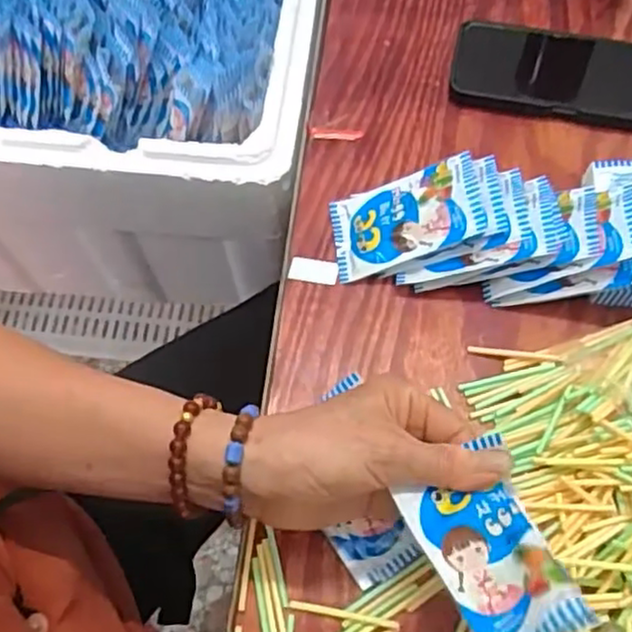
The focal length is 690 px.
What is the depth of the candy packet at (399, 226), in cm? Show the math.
Opposite edges: (335, 257), (487, 198)
Actual size: about 10.9 cm
Size in the image = sqrt((487 - 335)^2 + (257 - 198)^2) = 163 px
Distance = focal length * actual size / size in the image = 690 * 10.9 / 163 = 46.1 cm
